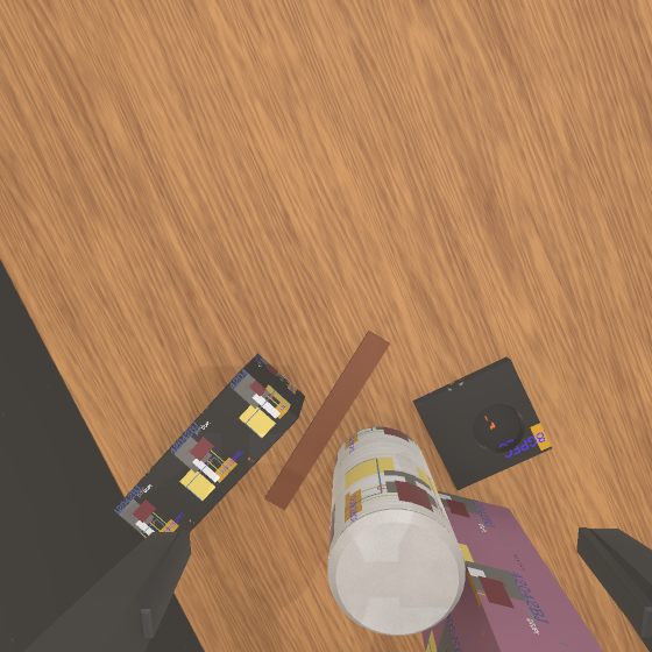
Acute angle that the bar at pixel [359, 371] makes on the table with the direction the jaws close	58 degrees
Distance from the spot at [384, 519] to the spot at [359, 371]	126mm
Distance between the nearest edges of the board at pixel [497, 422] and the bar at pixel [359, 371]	36mm
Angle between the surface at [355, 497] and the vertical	0 degrees
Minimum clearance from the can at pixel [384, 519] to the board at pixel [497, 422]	10mm
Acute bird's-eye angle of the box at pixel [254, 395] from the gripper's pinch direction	46 degrees
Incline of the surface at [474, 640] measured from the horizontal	90 degrees
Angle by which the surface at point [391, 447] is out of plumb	0 degrees
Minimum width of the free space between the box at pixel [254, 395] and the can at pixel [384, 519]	43mm
